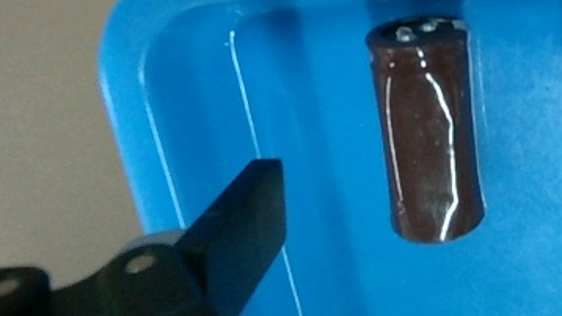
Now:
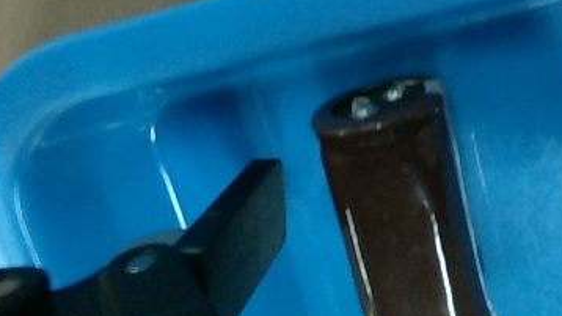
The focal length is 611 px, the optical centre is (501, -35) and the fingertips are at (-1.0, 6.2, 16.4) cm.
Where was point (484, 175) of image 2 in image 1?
[485, 97]
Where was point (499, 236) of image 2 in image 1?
[493, 145]
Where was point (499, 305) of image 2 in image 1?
[488, 199]
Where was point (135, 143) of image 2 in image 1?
[221, 44]
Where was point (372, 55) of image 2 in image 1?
out of view
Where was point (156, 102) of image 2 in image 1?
[239, 13]
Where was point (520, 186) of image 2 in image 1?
[514, 109]
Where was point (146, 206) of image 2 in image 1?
[225, 95]
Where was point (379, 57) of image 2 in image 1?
out of view
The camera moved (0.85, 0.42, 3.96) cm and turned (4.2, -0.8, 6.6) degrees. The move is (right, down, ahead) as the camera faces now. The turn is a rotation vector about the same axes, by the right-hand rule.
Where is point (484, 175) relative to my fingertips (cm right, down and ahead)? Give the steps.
Same point in image 1: (485, 97)
Lens distortion: small
Corrected for the turn = (485, 97) rotated by (-4.2, 0.8, -6.6) degrees = (511, 145)
Disparity in y = 145 - 175 = -30 px
Pixels from centre = 145 - (-35) = 180 px
Depth = (focal length × move down - pixels from centre × move ahead) / disparity = (611 × 0.42 - 180 × 3.96) / (-30) = (256.62 - 712.8) / (-30) = -456.18 / (-30) = 15.2 cm
Right of the camera = (x - centre x) × depth / focal length = (484 - 501) × 15.2 / 611 = -0.4 cm
Down from the camera = (y - centre y) × depth / focal length = (175 - (-35)) × 15.2 / 611 = 5.2 cm
Offset = (right, down, depth) - fingertips = (-0.4, 5.2, 15.2) - (-1.0, 6.2, 16.4) = (0.6, -1.0, -1.2) cm
Would the fingertips close on that exact spot? maybe
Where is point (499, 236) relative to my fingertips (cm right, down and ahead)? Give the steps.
Same point in image 1: (493, 145)
Lens distortion: small
Corrected for the turn = (493, 145) rotated by (-4.2, 0.8, -6.6) degrees = (525, 194)
Disparity in y = 194 - 236 = -42 px
Pixels from centre = 194 - (-35) = 229 px
Depth = (focal length × move down - pixels from centre × move ahead) / disparity = (611 × 0.42 - 229 × 3.96) / (-42) = (256.62 - 906.84) / (-42) = -650.22 / (-42) = 15.5 cm
Right of the camera = (x - centre x) × depth / focal length = (499 - 501) × 15.5 / 611 = -0.1 cm
Down from the camera = (y - centre y) × depth / focal length = (236 - (-35)) × 15.5 / 611 = 6.9 cm
Offset = (right, down, depth) - fingertips = (-0.1, 6.9, 15.5) - (-1.0, 6.2, 16.4) = (0.9, 0.7, -0.9) cm
Would the fingertips close on that exact spot? yes
